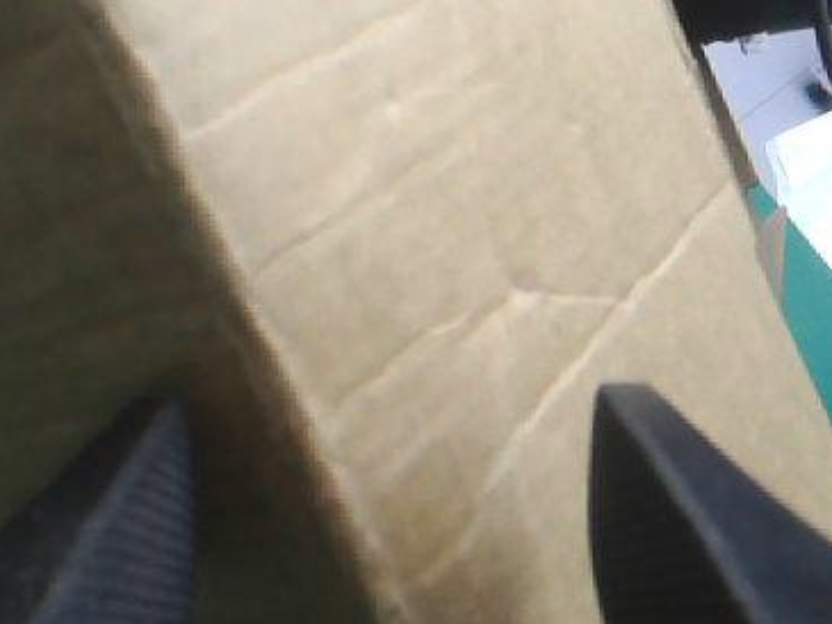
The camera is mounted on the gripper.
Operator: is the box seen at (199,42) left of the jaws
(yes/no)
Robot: Yes
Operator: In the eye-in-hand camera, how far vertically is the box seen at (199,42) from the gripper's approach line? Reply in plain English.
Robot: 4.4 centimeters up relative to the gripper axis.
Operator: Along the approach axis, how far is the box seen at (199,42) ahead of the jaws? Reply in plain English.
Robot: Estimated 0.9 centimeters.
